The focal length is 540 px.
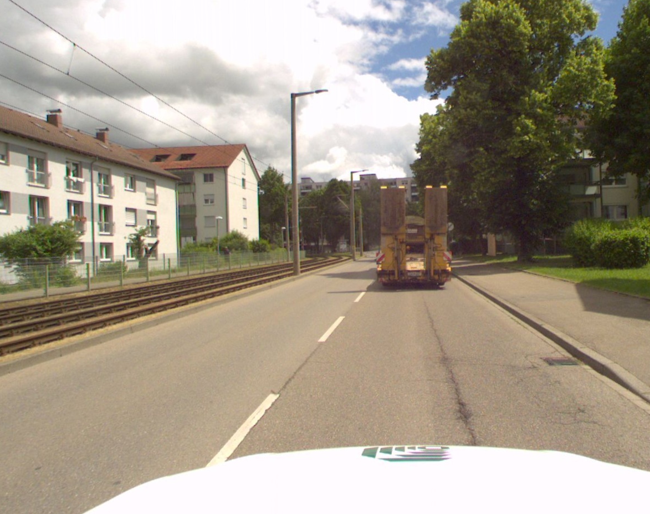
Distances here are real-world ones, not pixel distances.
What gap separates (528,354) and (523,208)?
2291 centimetres

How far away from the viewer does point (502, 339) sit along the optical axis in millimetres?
8298

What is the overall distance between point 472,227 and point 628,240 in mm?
33310

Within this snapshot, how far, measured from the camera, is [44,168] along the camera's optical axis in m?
36.0

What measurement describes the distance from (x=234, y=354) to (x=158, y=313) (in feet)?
20.7

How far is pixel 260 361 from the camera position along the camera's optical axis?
24.6 feet

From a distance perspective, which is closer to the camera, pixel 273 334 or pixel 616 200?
pixel 273 334

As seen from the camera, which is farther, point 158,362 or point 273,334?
point 273,334

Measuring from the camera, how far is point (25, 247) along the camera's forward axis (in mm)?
28738

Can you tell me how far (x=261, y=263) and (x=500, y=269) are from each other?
2677 cm

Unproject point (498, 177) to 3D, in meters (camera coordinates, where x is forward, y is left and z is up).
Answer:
(26.63, -9.06, 4.06)

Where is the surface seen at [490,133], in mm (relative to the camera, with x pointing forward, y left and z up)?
(28389, -9204, 6672)

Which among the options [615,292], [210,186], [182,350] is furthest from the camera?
[210,186]

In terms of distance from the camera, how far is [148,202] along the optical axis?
48537 millimetres

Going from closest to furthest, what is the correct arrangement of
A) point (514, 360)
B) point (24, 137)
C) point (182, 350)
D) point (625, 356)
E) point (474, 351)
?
point (625, 356)
point (514, 360)
point (474, 351)
point (182, 350)
point (24, 137)

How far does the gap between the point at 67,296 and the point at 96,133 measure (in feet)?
108

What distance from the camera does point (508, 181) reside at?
29.3m

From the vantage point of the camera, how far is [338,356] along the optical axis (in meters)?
7.54

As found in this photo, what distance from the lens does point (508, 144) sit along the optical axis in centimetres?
2750

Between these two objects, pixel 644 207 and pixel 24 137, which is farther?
pixel 644 207

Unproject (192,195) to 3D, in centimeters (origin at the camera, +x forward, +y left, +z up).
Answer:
(7027, 1603, 767)

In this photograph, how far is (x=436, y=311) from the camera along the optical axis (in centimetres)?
1205

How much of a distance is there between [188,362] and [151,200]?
43.5 metres
